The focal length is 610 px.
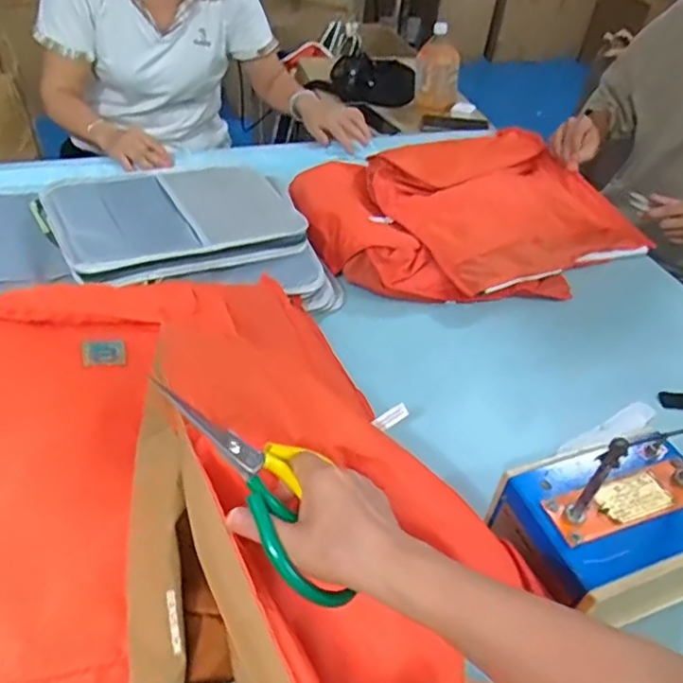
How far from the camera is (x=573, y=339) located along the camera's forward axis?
92.7cm

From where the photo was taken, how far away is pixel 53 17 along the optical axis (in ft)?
3.616

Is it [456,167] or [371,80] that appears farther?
[371,80]

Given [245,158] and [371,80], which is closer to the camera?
[245,158]

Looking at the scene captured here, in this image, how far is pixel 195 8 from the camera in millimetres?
1155

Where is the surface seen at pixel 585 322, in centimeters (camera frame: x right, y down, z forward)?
(37.2, -3.0, 92.6)

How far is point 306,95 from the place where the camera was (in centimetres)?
120.2

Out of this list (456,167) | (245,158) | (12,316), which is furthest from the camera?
(245,158)

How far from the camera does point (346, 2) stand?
7.487 feet

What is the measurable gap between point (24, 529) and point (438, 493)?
31.3cm

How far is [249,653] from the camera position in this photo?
37.3 cm

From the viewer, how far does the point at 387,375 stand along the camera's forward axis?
2.786 feet

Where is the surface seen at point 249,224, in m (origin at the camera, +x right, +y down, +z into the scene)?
(-0.121, -0.153, 0.794)

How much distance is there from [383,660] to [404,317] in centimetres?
52.0

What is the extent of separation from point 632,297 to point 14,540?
0.858 meters

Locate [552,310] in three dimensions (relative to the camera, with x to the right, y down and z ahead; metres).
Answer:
(0.321, -0.047, 0.919)

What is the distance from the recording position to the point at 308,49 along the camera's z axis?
1668 mm

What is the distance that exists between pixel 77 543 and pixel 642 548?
43.7 cm

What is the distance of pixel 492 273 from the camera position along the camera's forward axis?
0.882m

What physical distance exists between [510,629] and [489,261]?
0.624 meters

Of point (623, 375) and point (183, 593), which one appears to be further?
point (623, 375)

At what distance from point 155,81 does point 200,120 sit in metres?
0.149

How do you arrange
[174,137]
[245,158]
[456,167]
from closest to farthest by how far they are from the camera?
[456,167]
[245,158]
[174,137]
